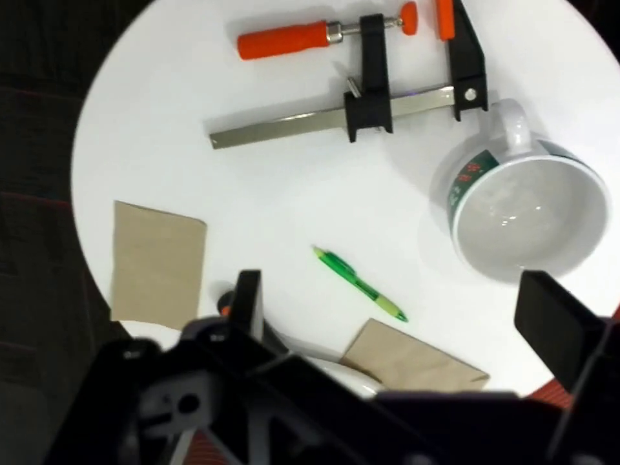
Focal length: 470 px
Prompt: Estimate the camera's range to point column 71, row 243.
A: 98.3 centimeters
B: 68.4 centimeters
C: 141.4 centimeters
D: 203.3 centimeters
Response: C

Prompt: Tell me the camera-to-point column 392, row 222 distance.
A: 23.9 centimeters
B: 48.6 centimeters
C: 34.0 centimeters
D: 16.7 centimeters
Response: B

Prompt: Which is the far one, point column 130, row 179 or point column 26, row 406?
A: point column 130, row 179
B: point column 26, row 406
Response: B

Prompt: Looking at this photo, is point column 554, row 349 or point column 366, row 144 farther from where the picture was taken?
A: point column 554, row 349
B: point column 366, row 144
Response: B

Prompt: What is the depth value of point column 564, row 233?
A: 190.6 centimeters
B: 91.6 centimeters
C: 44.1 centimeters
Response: C

